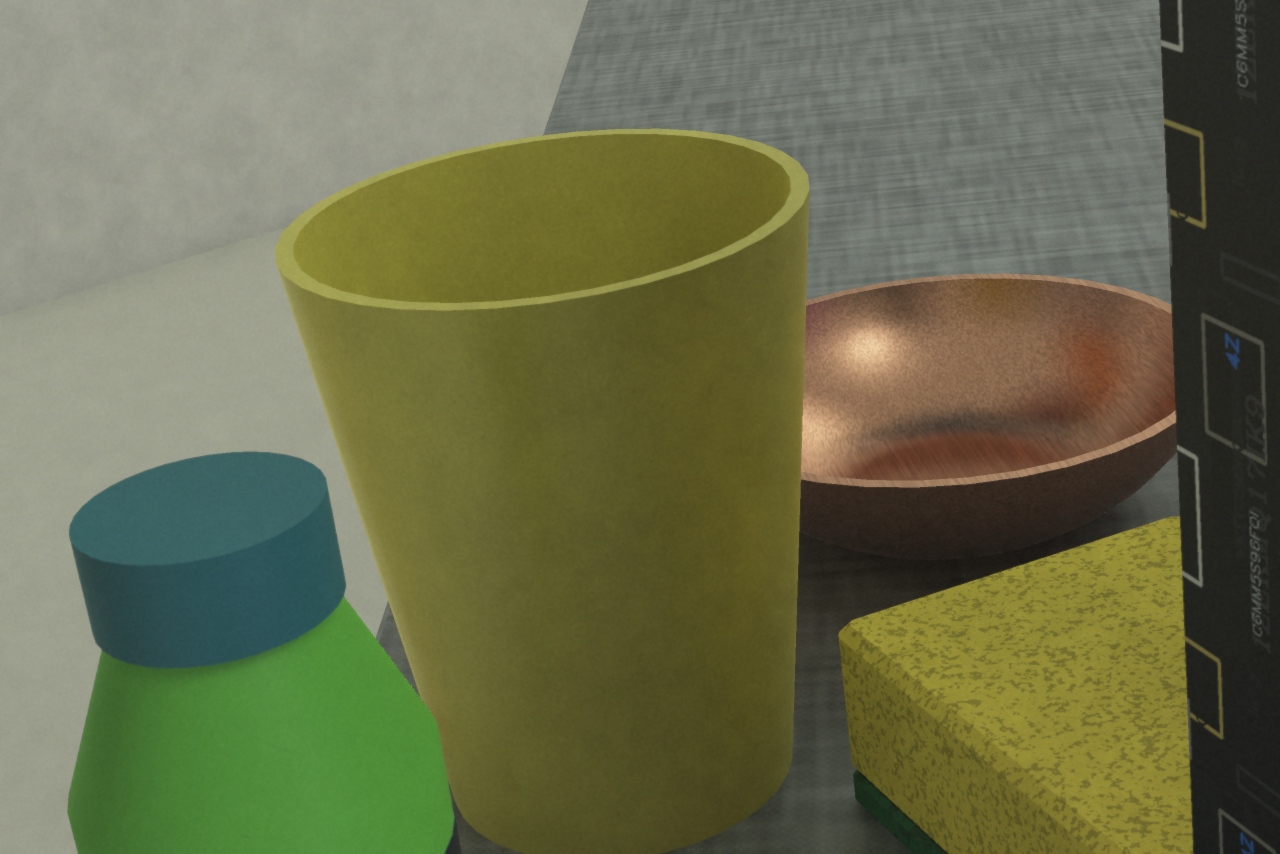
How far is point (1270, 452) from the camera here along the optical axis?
26.4 cm

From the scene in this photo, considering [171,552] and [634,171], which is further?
[634,171]

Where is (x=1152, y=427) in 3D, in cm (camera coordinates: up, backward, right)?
(0.0, -47.1, 9.9)

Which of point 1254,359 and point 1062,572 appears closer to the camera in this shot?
point 1254,359

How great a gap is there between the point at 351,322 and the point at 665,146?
0.083 meters

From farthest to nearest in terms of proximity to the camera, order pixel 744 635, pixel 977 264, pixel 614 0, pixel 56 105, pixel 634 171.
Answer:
pixel 56 105, pixel 614 0, pixel 977 264, pixel 634 171, pixel 744 635

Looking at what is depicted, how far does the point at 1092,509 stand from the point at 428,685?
14.2 centimetres

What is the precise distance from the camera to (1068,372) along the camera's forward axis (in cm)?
54.3

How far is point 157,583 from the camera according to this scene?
0.270m

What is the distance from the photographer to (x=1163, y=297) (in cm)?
61.6

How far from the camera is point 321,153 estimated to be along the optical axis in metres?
3.610

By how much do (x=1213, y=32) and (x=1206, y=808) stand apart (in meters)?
0.098

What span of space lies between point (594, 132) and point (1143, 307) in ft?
0.502

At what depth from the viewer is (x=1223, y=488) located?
274 millimetres

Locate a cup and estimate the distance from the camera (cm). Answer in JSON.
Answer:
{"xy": [578, 465], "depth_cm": 37.3}

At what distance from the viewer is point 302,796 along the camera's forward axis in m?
0.277

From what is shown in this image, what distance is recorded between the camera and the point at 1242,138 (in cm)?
25.3

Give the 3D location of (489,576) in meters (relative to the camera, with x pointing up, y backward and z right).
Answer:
(-0.024, -0.386, -0.024)
